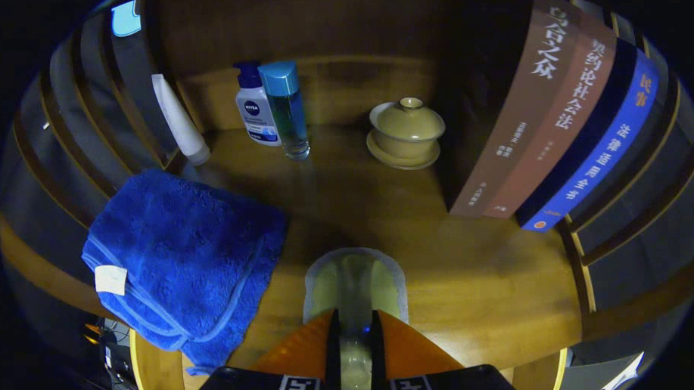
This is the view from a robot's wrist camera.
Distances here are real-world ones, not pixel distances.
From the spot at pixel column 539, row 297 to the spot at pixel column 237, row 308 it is 280 mm.
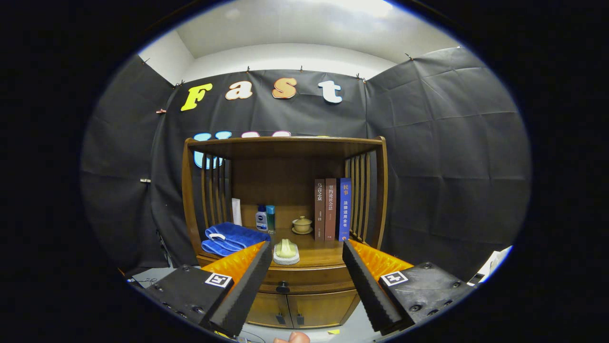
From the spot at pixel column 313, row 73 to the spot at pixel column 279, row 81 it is 363 mm.
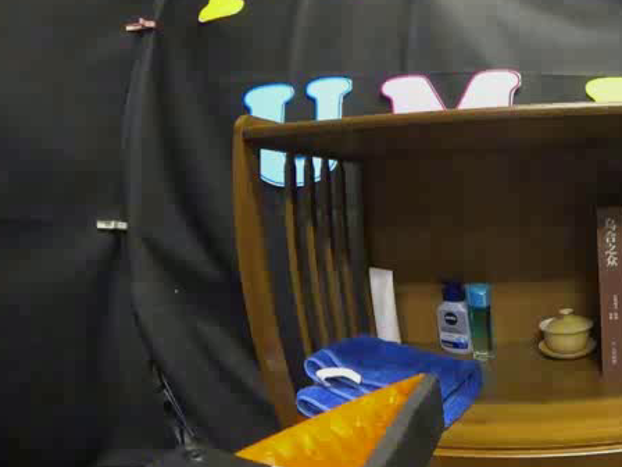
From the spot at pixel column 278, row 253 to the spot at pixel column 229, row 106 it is 499 mm.
